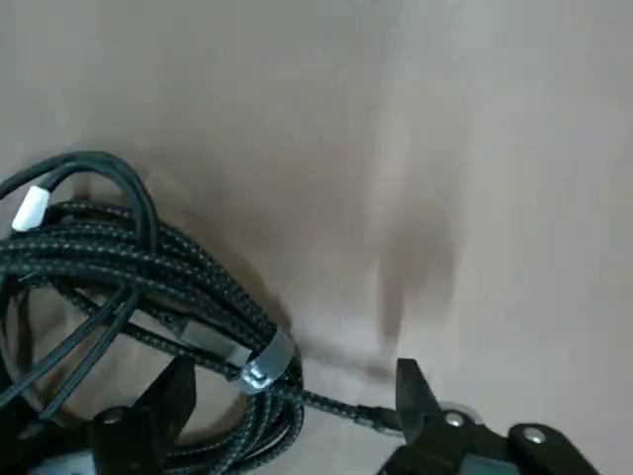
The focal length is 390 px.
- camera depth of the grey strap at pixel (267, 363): 14.7 cm.
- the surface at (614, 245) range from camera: 15.3 cm.
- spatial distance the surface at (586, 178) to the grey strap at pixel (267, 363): 14.2 cm.
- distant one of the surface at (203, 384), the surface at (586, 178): The surface at (203, 384).
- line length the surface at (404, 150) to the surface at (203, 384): 13.1 cm.
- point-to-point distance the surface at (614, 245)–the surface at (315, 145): 12.6 cm.
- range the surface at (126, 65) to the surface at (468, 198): 13.8 cm.
